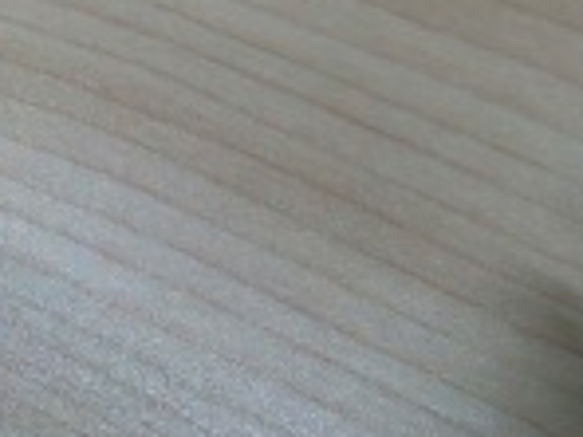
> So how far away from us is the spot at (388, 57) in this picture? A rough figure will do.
Around 12 cm.
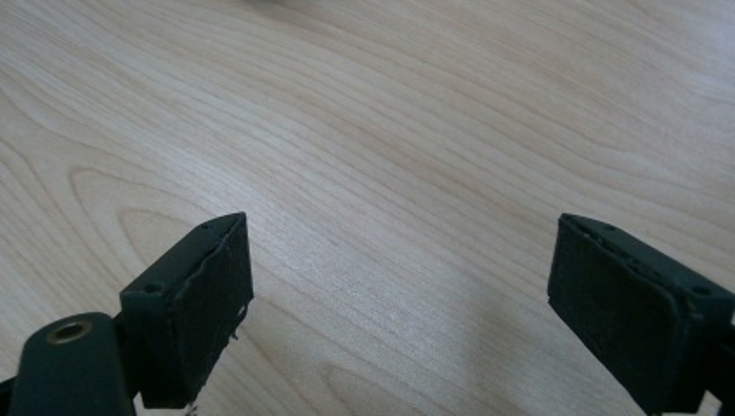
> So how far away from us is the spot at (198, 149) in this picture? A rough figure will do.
Around 14 cm.
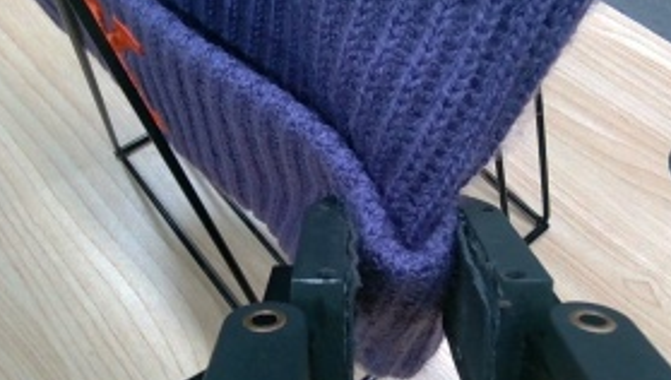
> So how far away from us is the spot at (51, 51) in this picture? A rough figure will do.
Around 35 cm.
